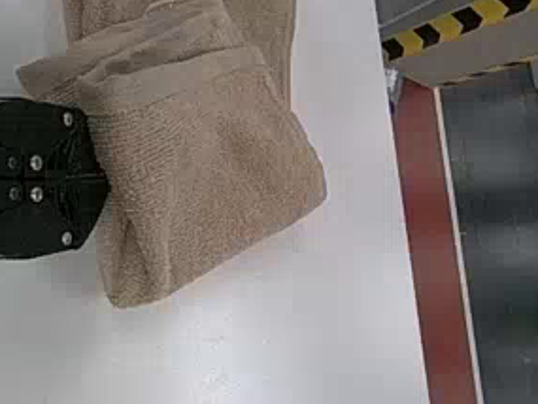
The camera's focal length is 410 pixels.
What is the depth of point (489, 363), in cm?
278.9
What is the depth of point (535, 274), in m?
3.971
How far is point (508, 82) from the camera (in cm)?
457.1
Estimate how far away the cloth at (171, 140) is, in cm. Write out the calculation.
True size ≈ 15.2 cm
Opposite edges: (116, 25), (228, 258)
Apparent size = √((228 − 116)² + (258 − 25)²) = 259 px
Depth = focal length × true size / apparent size = 410 × 15.2 / 259 = 24.1 cm
